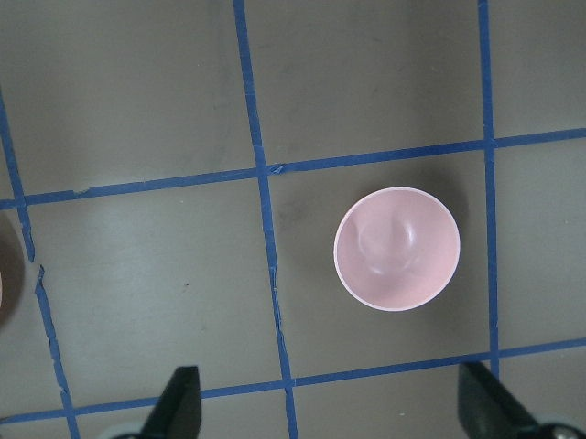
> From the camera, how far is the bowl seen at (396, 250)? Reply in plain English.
18 inches or so.
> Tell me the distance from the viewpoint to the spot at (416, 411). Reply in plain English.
I'd say 19 inches.
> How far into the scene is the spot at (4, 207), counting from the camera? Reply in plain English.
Depth: 17 inches.
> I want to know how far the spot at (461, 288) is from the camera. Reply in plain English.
I'd estimate 18 inches.
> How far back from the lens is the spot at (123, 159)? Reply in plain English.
Around 17 inches.
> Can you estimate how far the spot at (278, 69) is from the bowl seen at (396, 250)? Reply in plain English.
They're about 9 inches apart.
